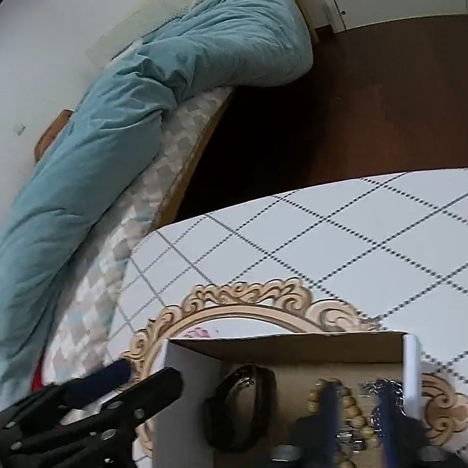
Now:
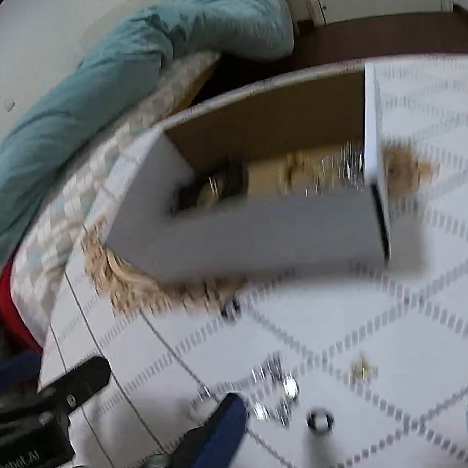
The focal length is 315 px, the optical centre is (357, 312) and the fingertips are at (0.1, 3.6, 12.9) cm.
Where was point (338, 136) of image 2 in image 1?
[374, 361]
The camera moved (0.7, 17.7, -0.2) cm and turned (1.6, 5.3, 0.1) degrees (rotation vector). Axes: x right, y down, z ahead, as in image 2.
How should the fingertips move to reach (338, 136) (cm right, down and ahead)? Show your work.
Same point in image 1: (374, 361)
Lens distortion: too large to triangulate
Estimated depth ≈ 21.8 cm
Right of the camera ≈ -1.5 cm
Down from the camera ≈ -13.7 cm
From the fingertips = (right, down, depth) - fingertips = (-1.5, -13.7, 21.8) - (0.1, 3.6, 12.9) = (-1.6, -17.3, 8.9) cm
Would closing now pinch that exact spot? no
